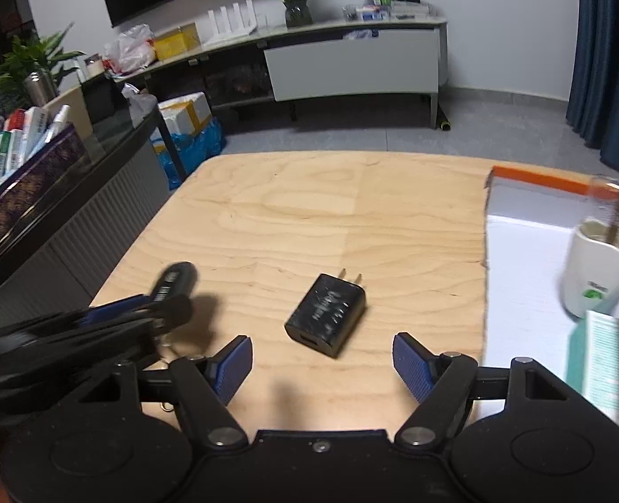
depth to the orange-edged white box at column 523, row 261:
212 mm.
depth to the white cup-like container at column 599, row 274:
140 mm.
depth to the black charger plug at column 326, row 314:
192 mm.
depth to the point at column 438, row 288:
215 mm.
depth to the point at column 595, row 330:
131 mm.
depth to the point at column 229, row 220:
314 mm.
